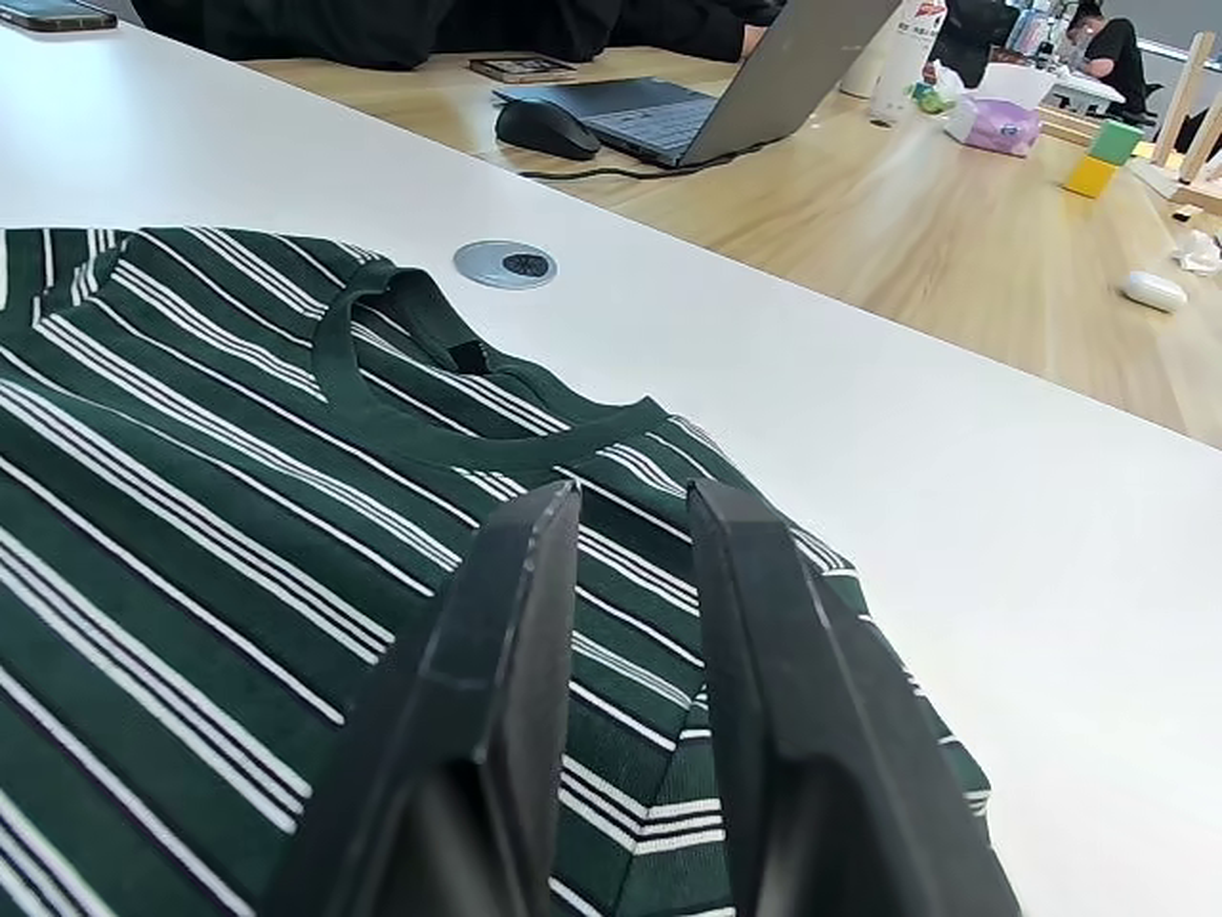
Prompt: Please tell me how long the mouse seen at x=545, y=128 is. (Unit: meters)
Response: About 0.092 m.

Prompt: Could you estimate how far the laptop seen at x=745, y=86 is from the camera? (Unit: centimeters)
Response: About 53.3 cm.

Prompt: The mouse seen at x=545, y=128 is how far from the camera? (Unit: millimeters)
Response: About 528 mm.

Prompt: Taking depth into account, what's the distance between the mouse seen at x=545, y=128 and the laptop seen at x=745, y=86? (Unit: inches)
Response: About 7.4 in.

